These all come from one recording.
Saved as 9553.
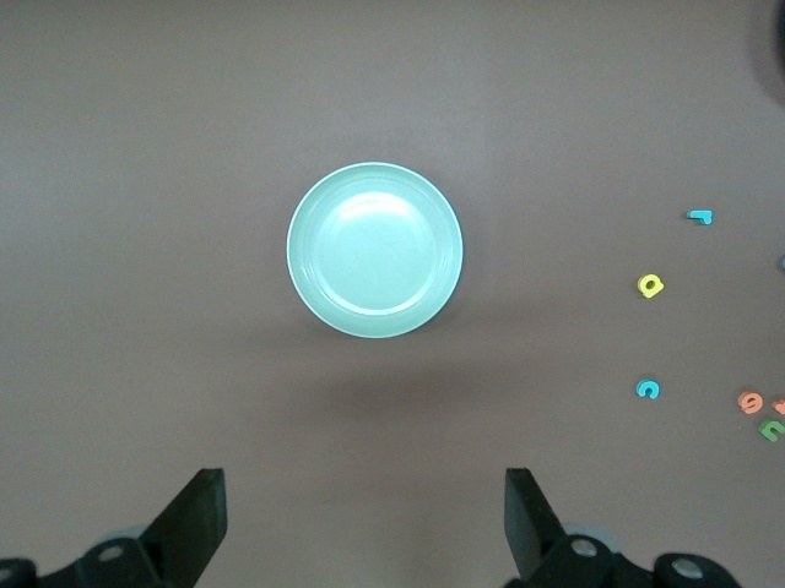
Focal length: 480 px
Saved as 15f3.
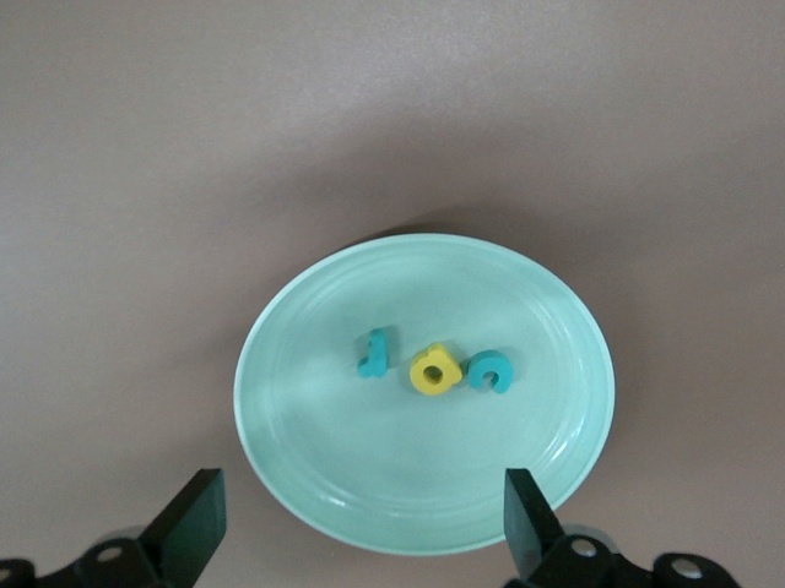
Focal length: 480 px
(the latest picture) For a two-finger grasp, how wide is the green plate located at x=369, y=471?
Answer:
Looks like 19 cm.
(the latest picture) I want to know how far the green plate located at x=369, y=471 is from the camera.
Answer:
The green plate located at x=369, y=471 sits about 28 cm away.
